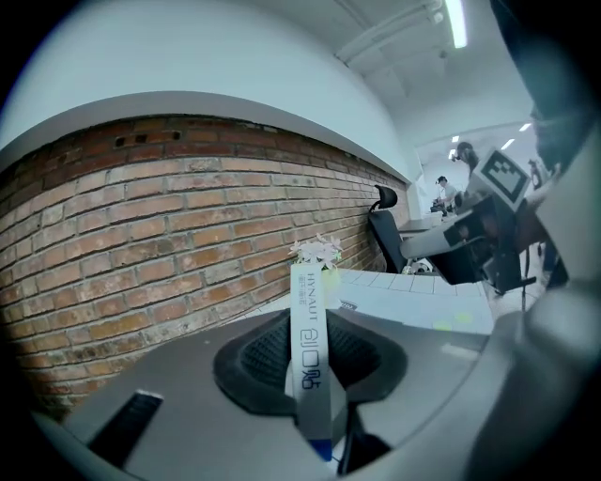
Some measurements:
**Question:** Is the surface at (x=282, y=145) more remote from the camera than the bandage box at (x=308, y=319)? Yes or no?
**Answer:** Yes.

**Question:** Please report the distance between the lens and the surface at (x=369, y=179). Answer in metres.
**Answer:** That's 1.111 m.

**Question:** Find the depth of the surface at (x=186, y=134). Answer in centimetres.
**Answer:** Somewhere near 32.7 cm.

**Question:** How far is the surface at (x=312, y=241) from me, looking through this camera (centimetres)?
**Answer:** About 64.3 cm.

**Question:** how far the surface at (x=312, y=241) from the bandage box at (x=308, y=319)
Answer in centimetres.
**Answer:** About 56.3 cm, straight-line.

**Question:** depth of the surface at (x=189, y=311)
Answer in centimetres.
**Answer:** It's about 32.7 cm away.

